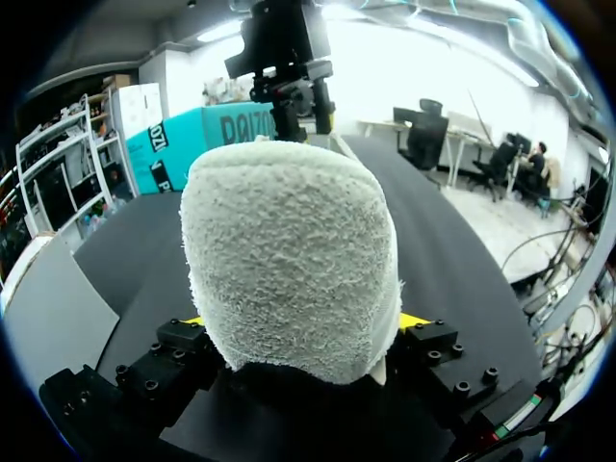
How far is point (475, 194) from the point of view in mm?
2126

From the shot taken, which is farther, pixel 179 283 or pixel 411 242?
pixel 411 242

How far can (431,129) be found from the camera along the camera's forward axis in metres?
1.622

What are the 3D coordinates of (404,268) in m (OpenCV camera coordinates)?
(0.084, 0.028, 0.165)

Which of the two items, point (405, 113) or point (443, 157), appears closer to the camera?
point (405, 113)

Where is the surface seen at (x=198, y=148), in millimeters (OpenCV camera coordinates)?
(-199, -158, 301)

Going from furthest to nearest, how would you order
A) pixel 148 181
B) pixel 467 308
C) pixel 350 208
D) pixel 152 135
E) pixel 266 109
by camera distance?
1. pixel 266 109
2. pixel 148 181
3. pixel 152 135
4. pixel 467 308
5. pixel 350 208

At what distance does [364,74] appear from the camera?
6.954 ft

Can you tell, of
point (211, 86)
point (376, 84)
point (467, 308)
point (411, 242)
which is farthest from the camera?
point (211, 86)

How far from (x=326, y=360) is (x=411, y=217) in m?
0.229

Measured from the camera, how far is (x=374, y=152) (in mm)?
534

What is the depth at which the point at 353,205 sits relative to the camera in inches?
1.97

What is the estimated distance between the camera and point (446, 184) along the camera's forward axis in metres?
2.356

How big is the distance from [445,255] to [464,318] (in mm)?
76

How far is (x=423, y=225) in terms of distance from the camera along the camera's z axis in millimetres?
219

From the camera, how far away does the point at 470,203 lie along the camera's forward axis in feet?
6.263

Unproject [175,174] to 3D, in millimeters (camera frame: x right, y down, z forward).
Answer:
(-277, -129, 341)

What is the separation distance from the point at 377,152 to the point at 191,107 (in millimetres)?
3593

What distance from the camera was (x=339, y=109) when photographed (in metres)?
2.489

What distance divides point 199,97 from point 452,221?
399.0 cm

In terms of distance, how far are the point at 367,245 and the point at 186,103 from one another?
12.751ft

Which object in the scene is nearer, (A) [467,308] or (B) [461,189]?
(A) [467,308]

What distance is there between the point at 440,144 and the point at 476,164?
4.285 ft
